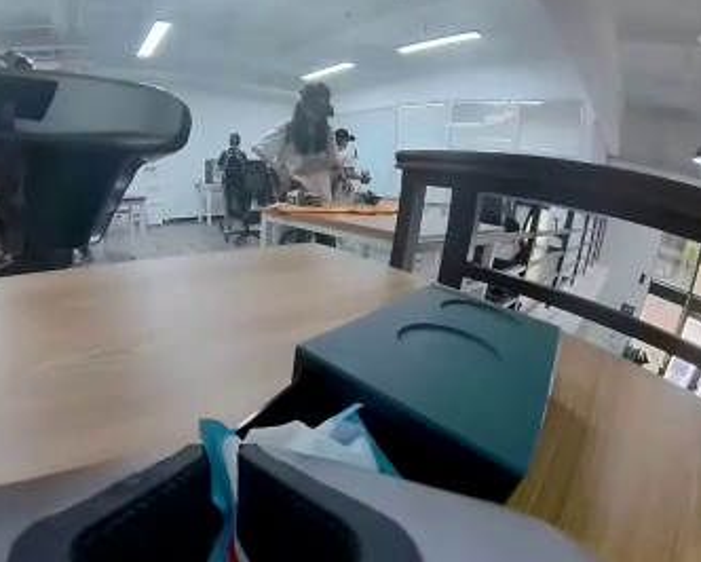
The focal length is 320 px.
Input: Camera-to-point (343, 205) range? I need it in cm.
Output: It's about 196 centimetres away.
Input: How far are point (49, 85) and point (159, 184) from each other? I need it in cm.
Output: About 666 centimetres, straight-line.
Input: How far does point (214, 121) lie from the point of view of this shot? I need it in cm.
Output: Looks like 582 centimetres.
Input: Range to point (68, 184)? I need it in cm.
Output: The camera is 12 centimetres from point (68, 184).
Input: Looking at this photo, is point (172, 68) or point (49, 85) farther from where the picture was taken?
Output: Point (172, 68) is further away.
